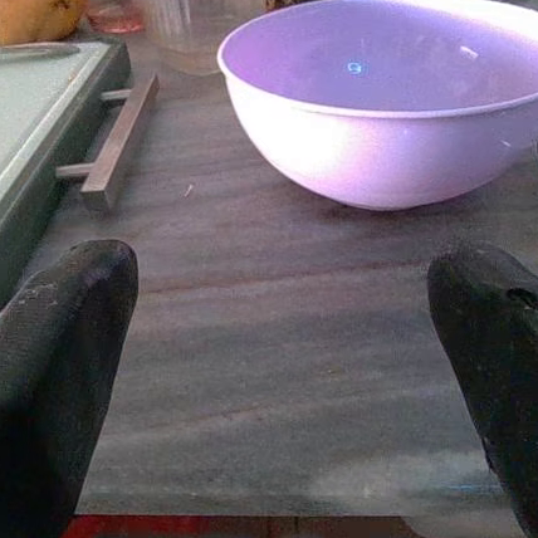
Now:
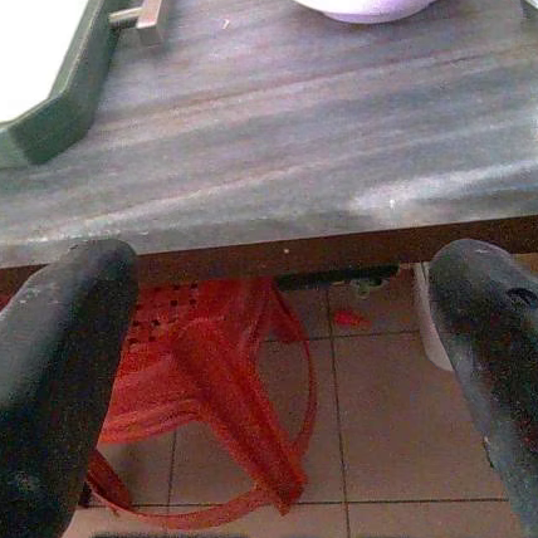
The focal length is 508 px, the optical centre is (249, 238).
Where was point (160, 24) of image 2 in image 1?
[111, 187]
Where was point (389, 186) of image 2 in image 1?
[363, 466]
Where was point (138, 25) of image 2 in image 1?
[84, 188]
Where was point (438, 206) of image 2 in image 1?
[428, 500]
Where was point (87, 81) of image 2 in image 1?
[10, 251]
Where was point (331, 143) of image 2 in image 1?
[292, 382]
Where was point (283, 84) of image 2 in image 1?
[242, 282]
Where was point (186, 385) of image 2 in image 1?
out of view
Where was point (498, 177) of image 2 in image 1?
hidden
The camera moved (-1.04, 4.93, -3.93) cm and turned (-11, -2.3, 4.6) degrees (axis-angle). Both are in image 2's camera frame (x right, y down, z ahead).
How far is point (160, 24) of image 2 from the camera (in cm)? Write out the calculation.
Match in image 1: (111, 187)
Lens distortion: small
With the camera's turn undone = (111, 187) rotated by (11, 2.3, -4.6) degrees = (120, 97)
Shift in y = 97 - 24 = 73 px
Pixels from centre = 97 - 238 = -141 px
Depth = (focal length × move down - pixels from centre × move ahead) / shift = (508 × 4.93 - (-141) × (-3.93)) / 73 = (2504.44 - 554.13) / 73 = 1950.31 / 73 = 26.7 cm
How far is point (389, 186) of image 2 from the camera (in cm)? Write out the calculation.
Match in image 1: (363, 466)
Lens distortion: small
With the camera's turn undone = (363, 466) rotated by (11, 2.3, -4.6) degrees = (390, 349)
Shift in y = 349 - 186 = 163 px
Pixels from centre = 349 - 238 = 111 px
Depth = (focal length × move down - pixels from centre × move ahead) / shift = (508 × 4.93 - 111 × (-3.93)) / 163 = (2504.44 - (-436.23)) / 163 = 2940.67 / 163 = 18.0 cm
